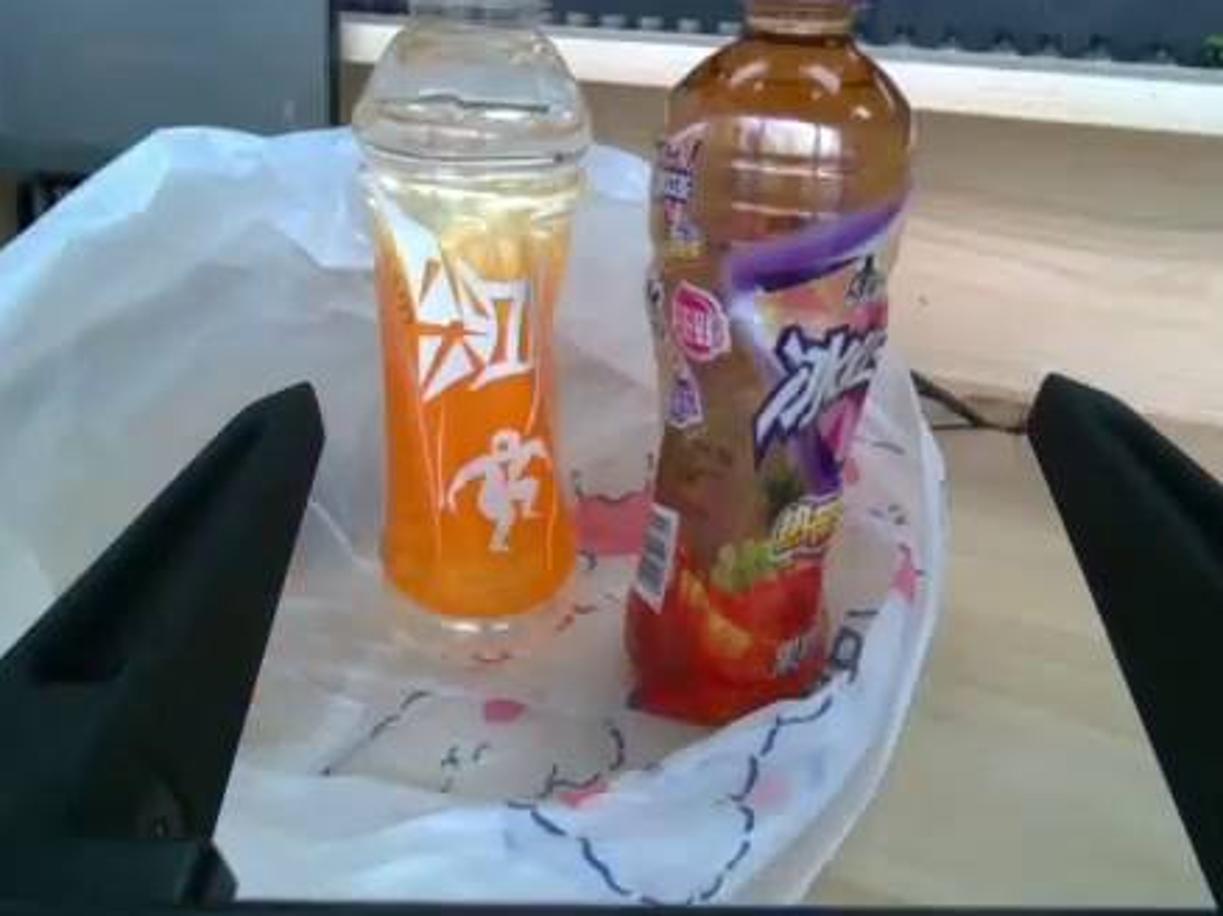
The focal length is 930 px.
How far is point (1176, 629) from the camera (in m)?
0.090
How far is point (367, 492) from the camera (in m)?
0.347
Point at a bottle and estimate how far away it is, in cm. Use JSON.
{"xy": [783, 152], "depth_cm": 20.8}
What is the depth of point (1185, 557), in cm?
8.9
